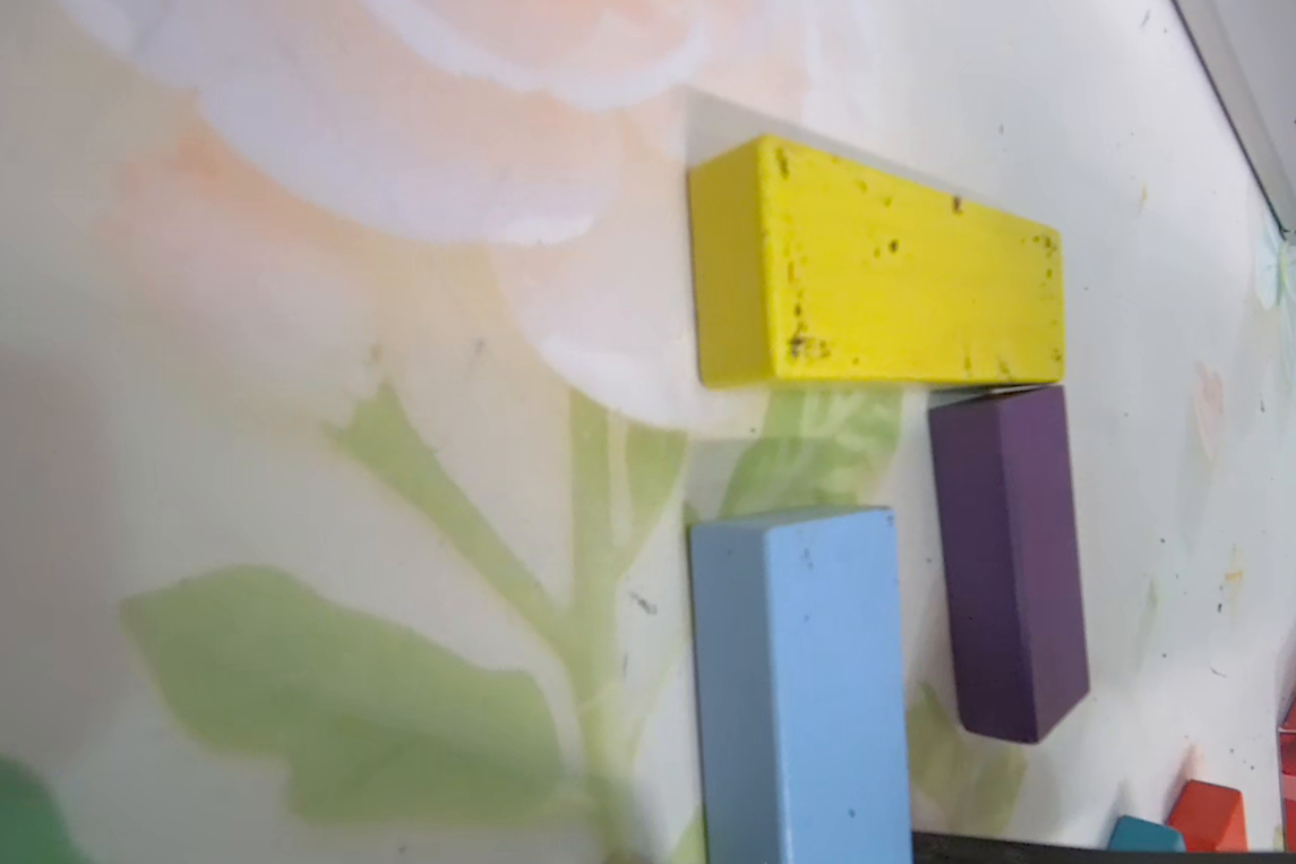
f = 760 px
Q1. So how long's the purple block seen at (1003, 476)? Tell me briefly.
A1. End to end, the purple block seen at (1003, 476) spans about 61 mm.

